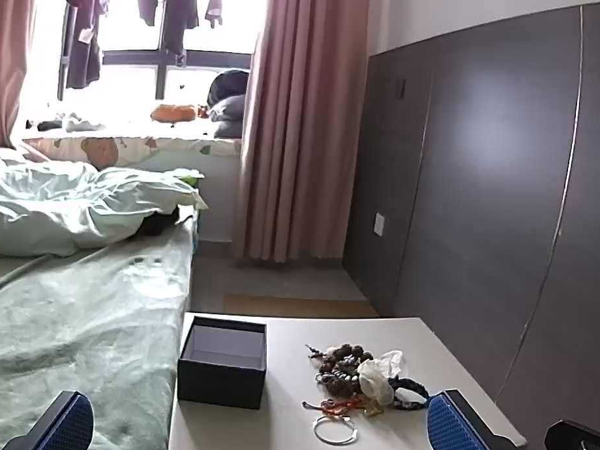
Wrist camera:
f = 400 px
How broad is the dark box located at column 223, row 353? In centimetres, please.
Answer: 10.4cm
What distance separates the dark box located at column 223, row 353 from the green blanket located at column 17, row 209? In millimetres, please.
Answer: 727mm
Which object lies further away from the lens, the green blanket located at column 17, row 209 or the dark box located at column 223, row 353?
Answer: the green blanket
